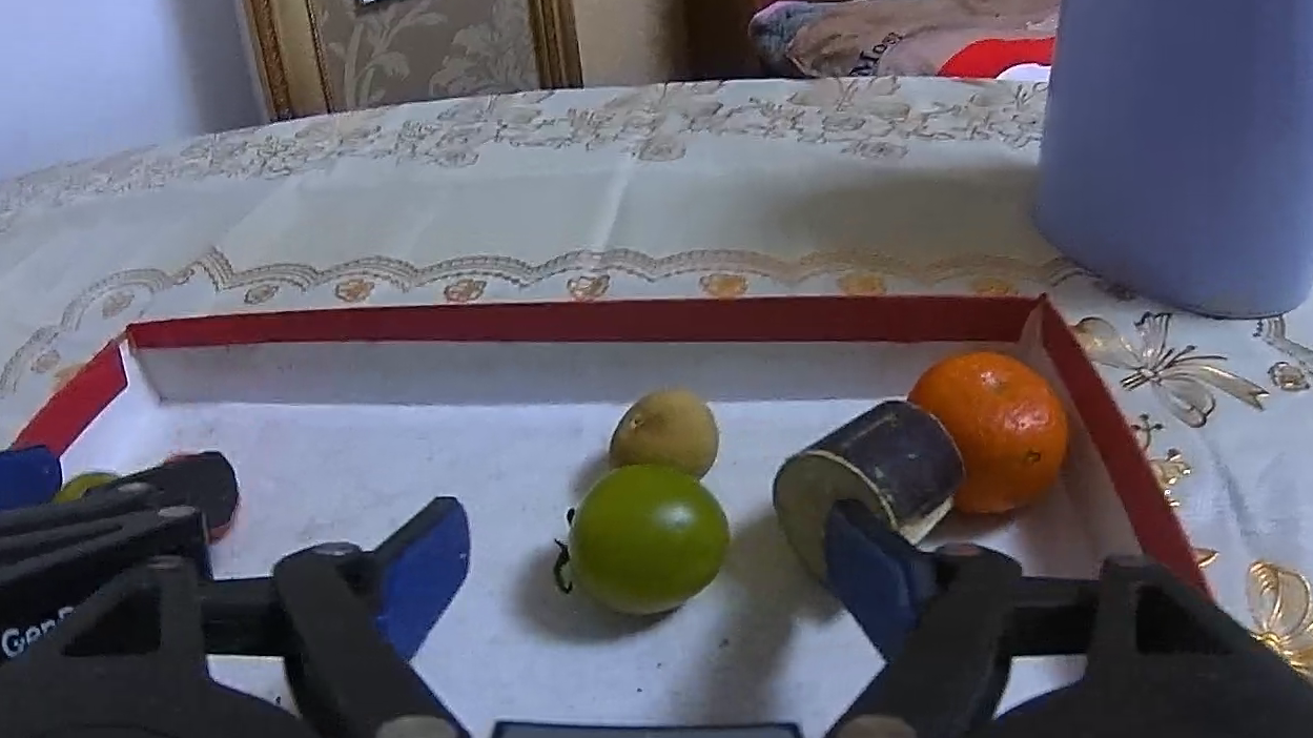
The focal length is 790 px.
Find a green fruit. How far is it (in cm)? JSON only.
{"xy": [648, 534], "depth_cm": 16.4}
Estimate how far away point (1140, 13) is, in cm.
24.2
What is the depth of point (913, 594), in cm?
9.3
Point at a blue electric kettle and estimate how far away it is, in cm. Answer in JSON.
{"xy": [1208, 111], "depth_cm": 23.3}
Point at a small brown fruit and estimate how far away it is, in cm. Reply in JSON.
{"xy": [671, 425], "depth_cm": 19.7}
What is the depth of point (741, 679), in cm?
15.9
